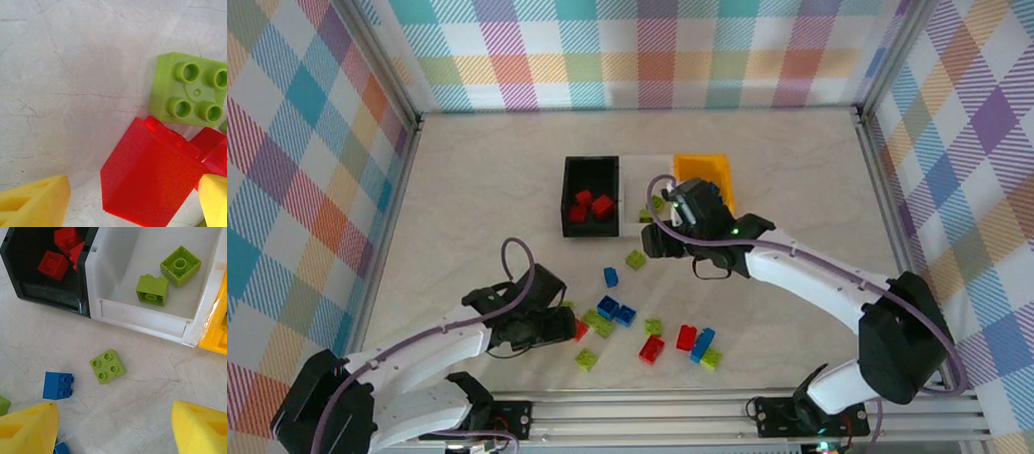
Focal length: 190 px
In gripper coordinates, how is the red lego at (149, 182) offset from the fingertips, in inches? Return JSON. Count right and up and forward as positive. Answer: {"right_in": 0.3, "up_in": 0.4, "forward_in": -0.3}
